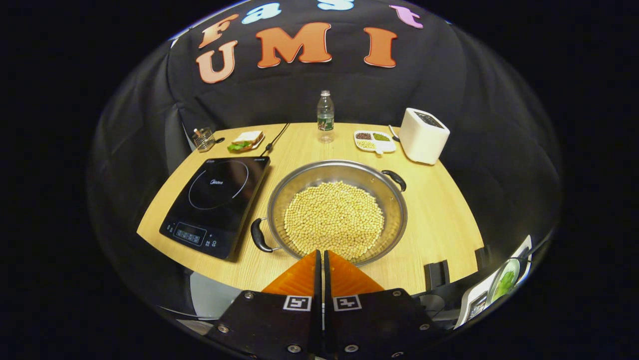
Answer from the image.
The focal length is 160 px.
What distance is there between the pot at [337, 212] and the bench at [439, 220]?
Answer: The pot at [337, 212] and the bench at [439, 220] sit about 27.4 centimetres from each other.
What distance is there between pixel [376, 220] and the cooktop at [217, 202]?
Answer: Pixel [376, 220] and the cooktop at [217, 202] sit about 37.0 centimetres from each other.
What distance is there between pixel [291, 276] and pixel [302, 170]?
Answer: Pixel [291, 276] and pixel [302, 170] sit about 29.1 centimetres from each other.
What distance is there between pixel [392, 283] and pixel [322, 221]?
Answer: Pixel [392, 283] and pixel [322, 221] sit about 21.1 centimetres from each other.
